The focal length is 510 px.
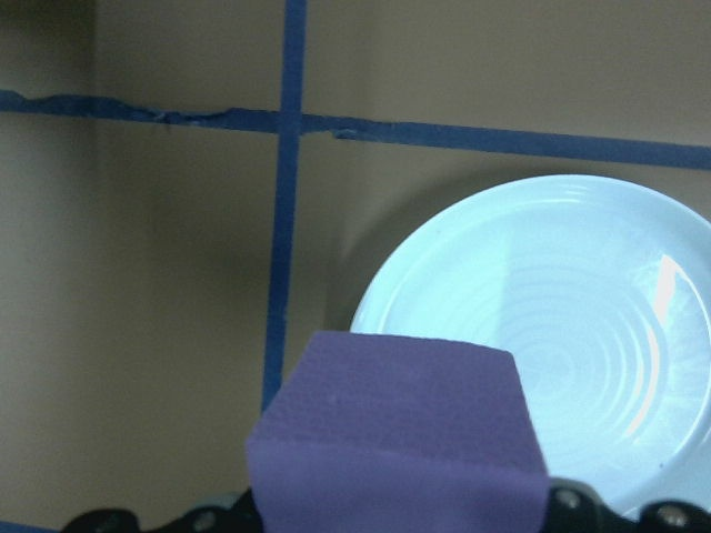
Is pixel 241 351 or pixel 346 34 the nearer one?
pixel 346 34

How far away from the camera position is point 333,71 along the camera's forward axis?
9.33 inches

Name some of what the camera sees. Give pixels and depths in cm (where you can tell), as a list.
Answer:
- light blue plate (556, 322): 24.4 cm
- purple block (400, 434)

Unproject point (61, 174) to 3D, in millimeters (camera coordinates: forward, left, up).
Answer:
(254, 148, 45)

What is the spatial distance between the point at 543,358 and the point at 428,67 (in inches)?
5.81

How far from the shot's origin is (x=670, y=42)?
0.730 feet

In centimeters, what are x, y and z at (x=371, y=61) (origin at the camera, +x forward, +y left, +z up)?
(23.5, -0.5, 9.3)

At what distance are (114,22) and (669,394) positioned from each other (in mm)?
317

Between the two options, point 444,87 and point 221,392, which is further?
point 221,392

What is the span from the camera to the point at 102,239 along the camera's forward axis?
0.849 ft

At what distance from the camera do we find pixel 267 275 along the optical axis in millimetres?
257

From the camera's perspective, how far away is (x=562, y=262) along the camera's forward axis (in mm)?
238

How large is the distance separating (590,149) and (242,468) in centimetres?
24.1

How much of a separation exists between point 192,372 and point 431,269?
137 mm

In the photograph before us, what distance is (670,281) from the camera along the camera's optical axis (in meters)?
0.24

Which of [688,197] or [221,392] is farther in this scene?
[221,392]

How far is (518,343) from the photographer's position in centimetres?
24.8

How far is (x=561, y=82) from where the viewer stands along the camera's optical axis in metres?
0.23
